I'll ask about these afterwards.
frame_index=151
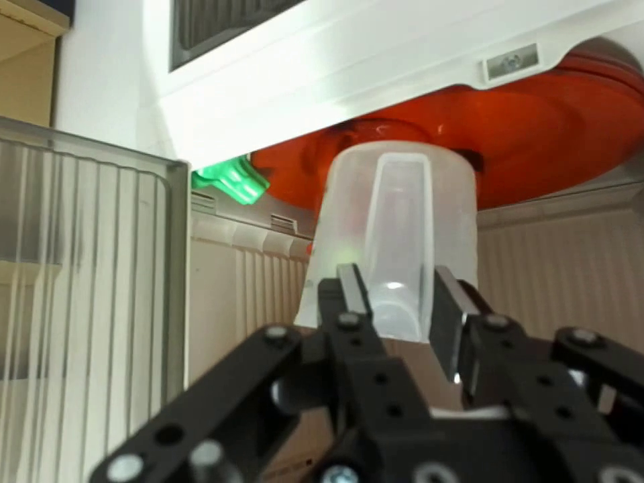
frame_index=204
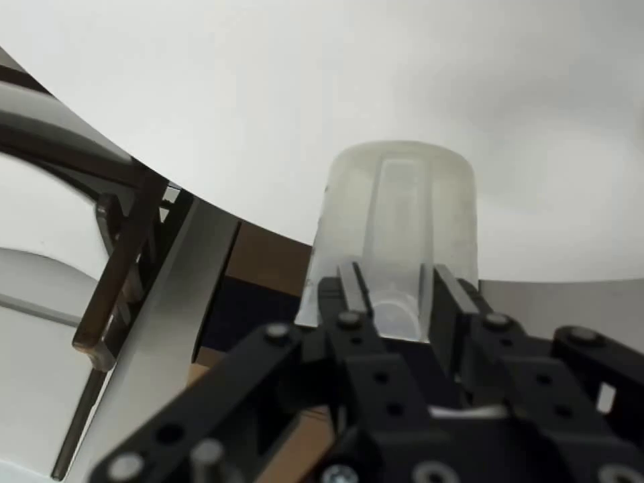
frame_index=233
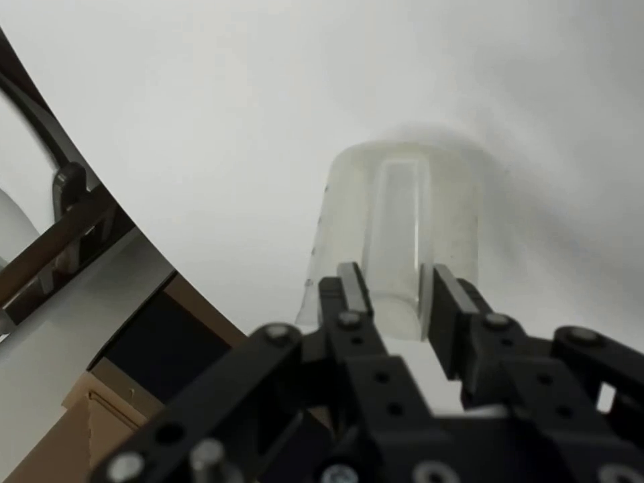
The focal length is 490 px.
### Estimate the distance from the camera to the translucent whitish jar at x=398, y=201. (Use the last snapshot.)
18.7 centimeters

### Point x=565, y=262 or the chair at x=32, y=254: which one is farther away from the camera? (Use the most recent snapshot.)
the chair at x=32, y=254

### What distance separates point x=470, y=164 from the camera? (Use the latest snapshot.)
25.4 centimeters

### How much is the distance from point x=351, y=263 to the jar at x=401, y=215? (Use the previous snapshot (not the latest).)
3.2 centimeters

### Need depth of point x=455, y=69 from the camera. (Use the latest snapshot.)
22.6 centimeters

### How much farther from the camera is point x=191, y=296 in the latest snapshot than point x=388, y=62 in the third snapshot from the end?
66.3 centimeters

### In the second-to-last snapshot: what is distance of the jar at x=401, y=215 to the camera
18.3 centimeters

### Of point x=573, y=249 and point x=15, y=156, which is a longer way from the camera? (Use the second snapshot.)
point x=15, y=156

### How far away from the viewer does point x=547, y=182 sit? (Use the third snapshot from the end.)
39.3 centimeters

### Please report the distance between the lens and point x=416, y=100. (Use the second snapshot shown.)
37.9 centimeters

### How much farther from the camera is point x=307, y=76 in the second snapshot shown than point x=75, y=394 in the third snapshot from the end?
14.0 centimeters

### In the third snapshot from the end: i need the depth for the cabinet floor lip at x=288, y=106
24.8 centimeters

